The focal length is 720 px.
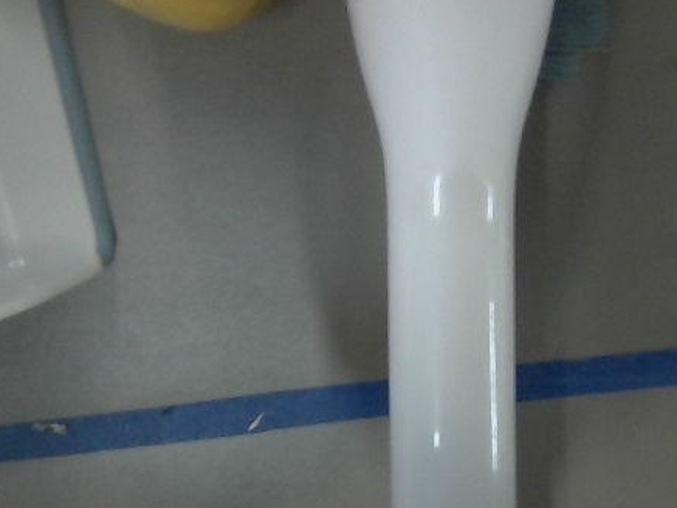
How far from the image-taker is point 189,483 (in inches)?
7.29

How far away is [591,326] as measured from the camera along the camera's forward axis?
0.172 m

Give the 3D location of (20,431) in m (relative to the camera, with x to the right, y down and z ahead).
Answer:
(-0.080, 0.045, 0.184)

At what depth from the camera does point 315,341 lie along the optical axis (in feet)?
0.579

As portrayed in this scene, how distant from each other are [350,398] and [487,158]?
0.074 m

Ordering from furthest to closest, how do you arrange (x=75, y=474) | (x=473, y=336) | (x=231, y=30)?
(x=75, y=474) → (x=231, y=30) → (x=473, y=336)

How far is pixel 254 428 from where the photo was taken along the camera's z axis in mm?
181

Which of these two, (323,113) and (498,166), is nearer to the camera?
(498,166)

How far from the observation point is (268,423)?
18.1 cm

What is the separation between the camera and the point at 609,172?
0.166 m

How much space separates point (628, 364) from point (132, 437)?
0.126 m

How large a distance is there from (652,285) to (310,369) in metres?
0.086

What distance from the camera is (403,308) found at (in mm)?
137

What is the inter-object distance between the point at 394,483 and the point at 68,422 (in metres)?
0.091

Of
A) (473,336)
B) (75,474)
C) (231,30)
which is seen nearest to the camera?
(473,336)

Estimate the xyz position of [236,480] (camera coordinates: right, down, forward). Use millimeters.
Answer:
(-26, 59, 184)

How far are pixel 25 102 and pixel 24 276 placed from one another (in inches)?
1.56

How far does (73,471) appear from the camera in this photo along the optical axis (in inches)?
7.32

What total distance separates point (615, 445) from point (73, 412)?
13.8cm

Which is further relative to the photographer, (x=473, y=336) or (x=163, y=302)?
(x=163, y=302)

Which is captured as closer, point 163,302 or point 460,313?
point 460,313

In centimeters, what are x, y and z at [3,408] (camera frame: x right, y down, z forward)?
(-8.3, 3.9, 18.3)

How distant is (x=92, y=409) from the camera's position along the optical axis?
0.183 m
